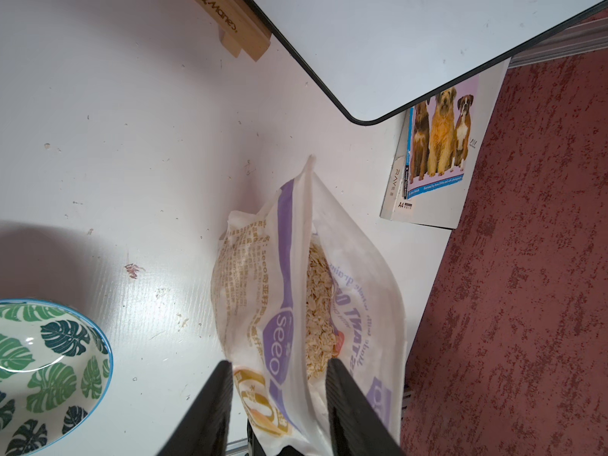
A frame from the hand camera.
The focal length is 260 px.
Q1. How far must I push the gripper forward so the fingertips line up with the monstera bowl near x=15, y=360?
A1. 80mm

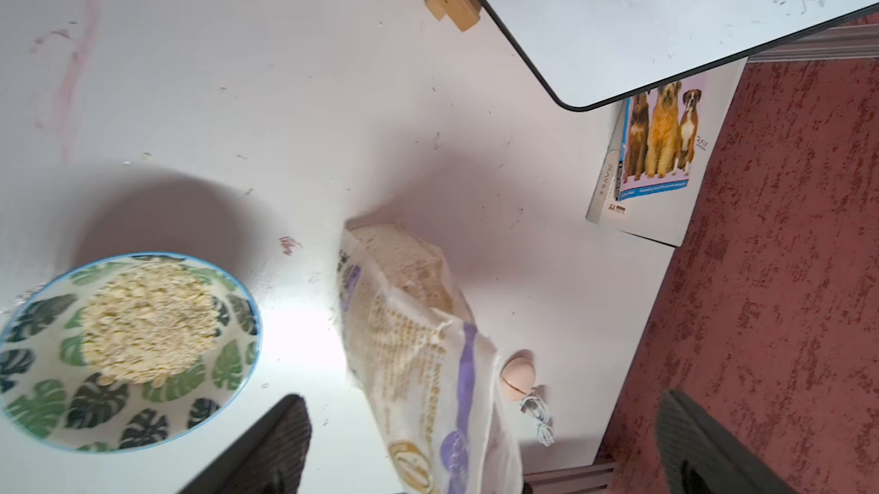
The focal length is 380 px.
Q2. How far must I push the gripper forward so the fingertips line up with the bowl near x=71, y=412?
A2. 86mm

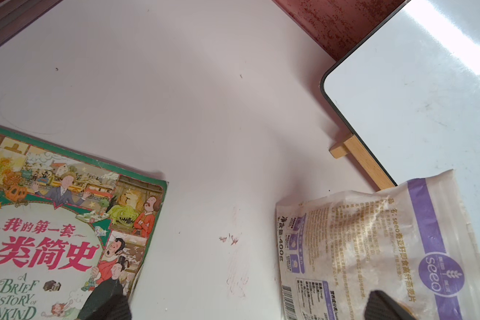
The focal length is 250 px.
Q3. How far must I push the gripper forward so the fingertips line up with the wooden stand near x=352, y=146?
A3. 305mm

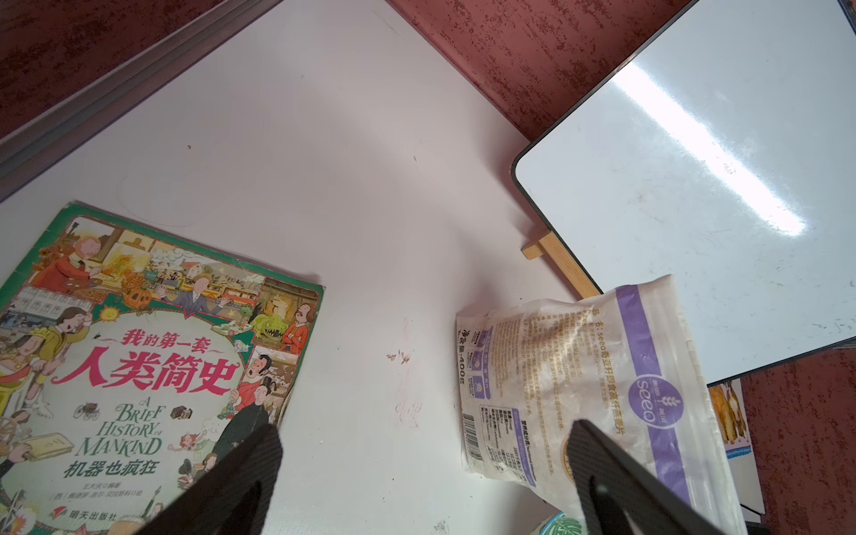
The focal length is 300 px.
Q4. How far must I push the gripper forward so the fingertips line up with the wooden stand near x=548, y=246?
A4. 305mm

